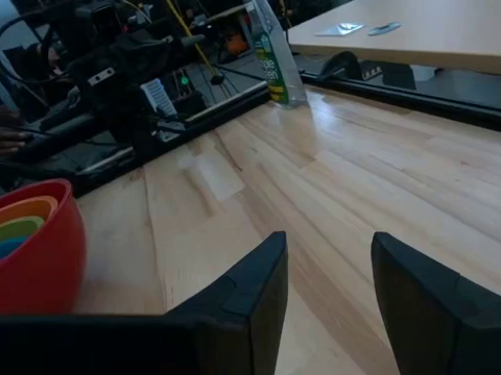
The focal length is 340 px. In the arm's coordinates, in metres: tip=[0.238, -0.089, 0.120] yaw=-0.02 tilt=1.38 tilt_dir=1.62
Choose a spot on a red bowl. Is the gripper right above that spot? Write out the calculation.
Red bowl: at (22, 255)
Going straight down, the gripper lands: below the picture
Offset right in the picture ≈ -0.267 m
Offset up in the picture ≈ 0.125 m
Picture right, in the arm's axes = (cos(yaw), sin(yaw)) = (cos(-0.02), sin(-0.02)) = (1.000, -0.020)
Picture up, in the arm's axes = (-sin(yaw), cos(yaw)) = (0.020, 1.000)
Move = offset right × picture right + offset up × picture up = -0.267 × (1.000, -0.020) + 0.125 × (0.020, 1.000) = (-0.265, 0.130) m
Target = tip + move = (0.238, -0.089) + (-0.265, 0.130) = (-0.027, 0.041) m
Length of the move = √((-0.265)² + 0.130²) = 0.295 m
Lined up (within 0.02 m)? 0.295 ≥ 0.02, so no
